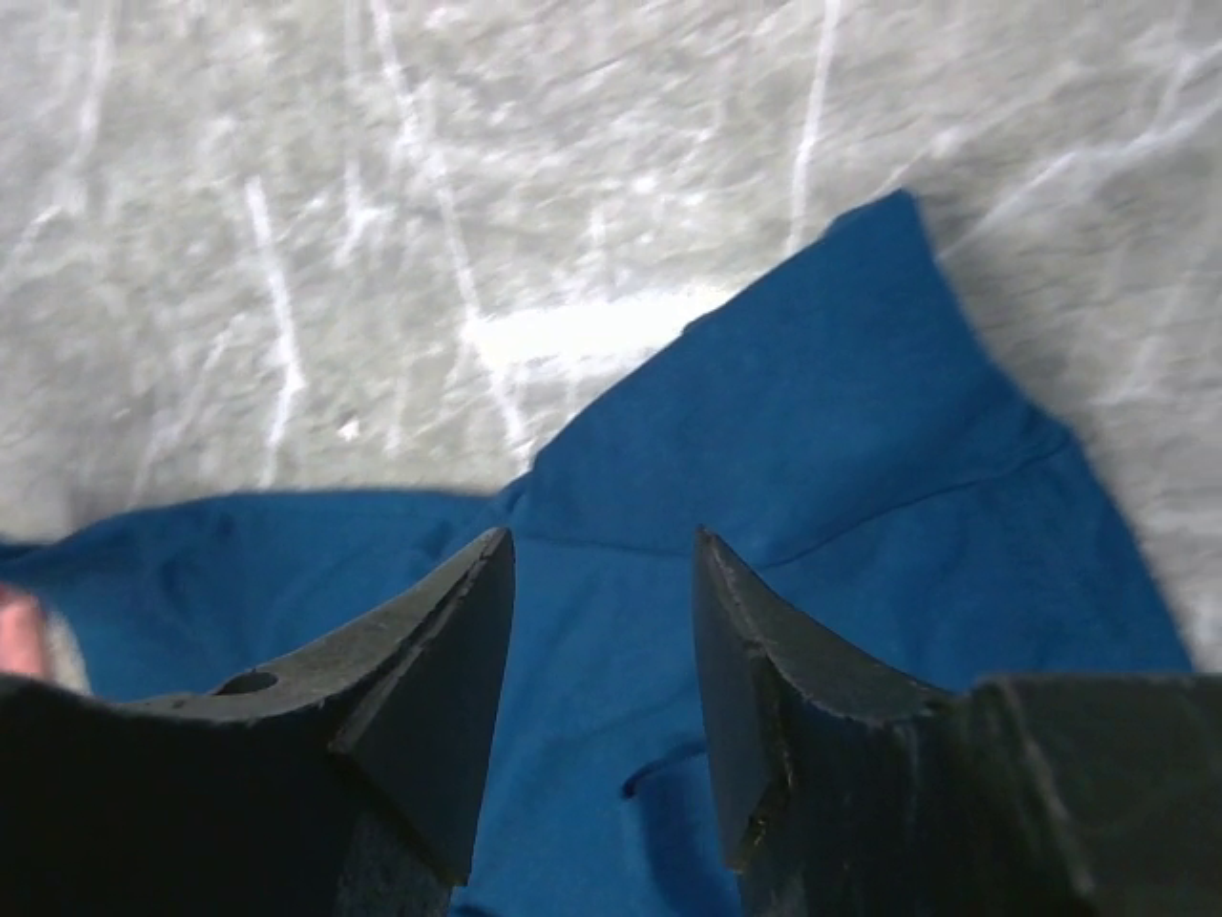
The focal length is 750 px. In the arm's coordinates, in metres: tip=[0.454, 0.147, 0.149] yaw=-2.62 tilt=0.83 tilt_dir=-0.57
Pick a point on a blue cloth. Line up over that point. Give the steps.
Blue cloth: pixel (829, 421)
Where the gripper would land: (759, 465)
Offset right in the picture ≈ 0.023 m
Offset up in the picture ≈ 0.016 m
Picture right, in the arm's axes = (cos(yaw), sin(yaw)) = (cos(-2.62), sin(-2.62)) = (-0.867, -0.498)
Picture up, in the arm's axes = (-sin(yaw), cos(yaw)) = (0.498, -0.867)
Move = offset right × picture right + offset up × picture up = 0.023 × (-0.867, -0.498) + 0.016 × (0.498, -0.867) = (-0.012, -0.025) m
New position = tip + move = (0.454, 0.147) + (-0.012, -0.025) = (0.442, 0.122) m
Length of the move = √((-0.012)² + (-0.025)²) = 0.028 m
Already lined up (within 0.02 m)? 0.028 ≥ 0.02, so no
